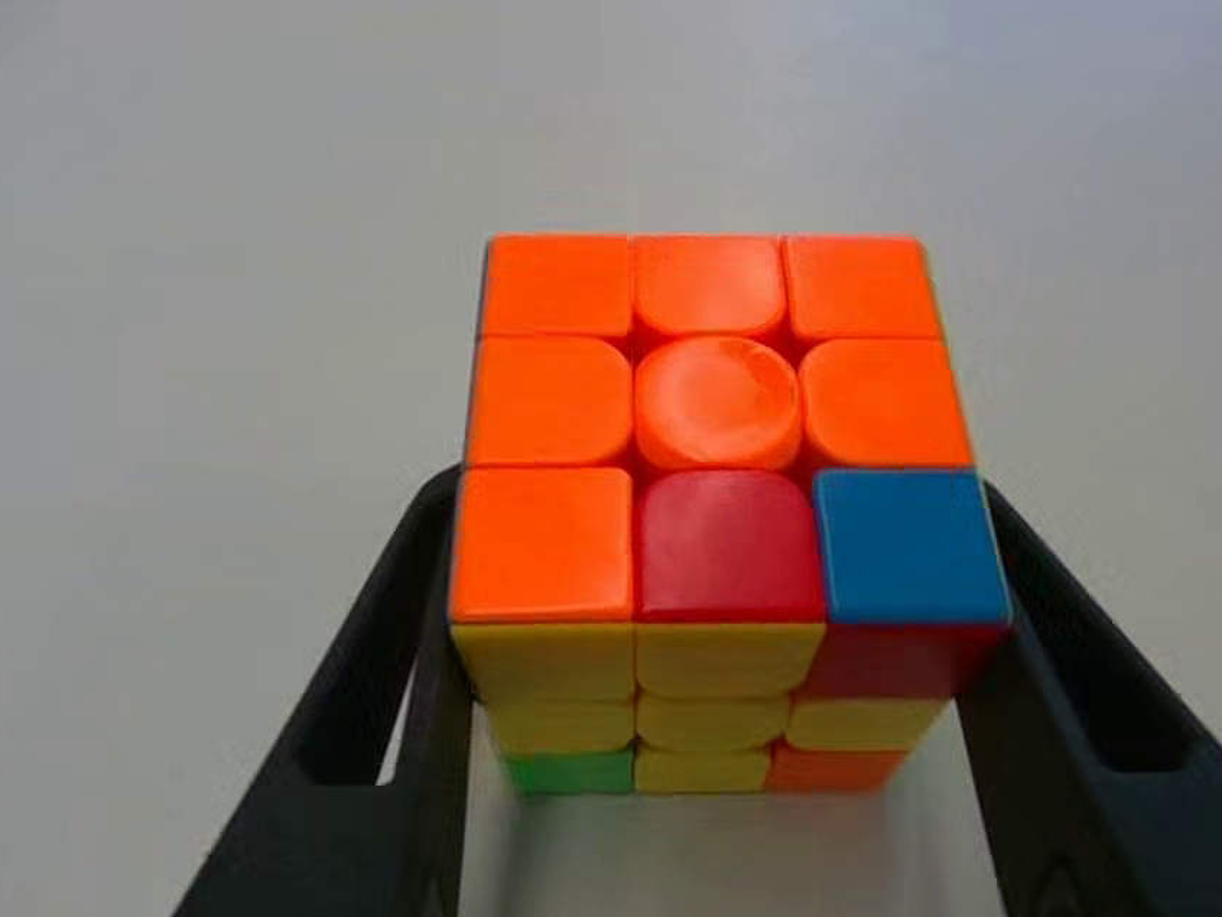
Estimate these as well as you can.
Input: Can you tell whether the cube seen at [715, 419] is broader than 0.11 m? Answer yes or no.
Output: no
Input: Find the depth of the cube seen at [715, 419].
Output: 10.6 cm
